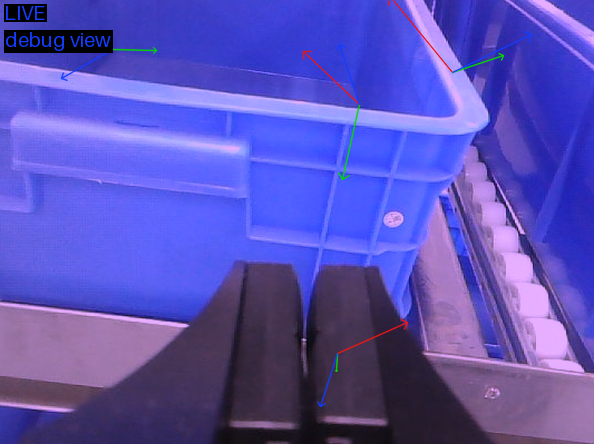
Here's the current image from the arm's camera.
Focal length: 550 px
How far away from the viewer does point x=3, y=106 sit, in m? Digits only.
0.252
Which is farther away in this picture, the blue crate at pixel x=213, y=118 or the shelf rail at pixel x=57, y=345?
shelf rail
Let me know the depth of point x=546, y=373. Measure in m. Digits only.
0.339
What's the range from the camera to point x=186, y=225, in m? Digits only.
0.293
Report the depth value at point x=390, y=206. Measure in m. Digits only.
0.286
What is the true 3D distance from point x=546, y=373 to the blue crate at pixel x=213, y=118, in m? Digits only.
0.248
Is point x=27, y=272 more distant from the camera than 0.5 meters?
Nope.
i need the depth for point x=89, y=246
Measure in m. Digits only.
0.308
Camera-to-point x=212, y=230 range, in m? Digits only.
0.295
